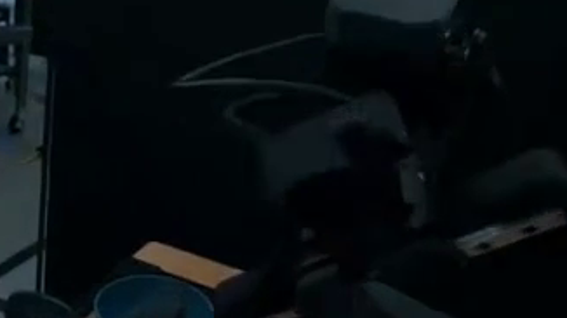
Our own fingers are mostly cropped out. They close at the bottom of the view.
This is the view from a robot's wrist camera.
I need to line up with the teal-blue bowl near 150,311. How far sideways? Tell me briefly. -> 0.8 in to the left, more or less.
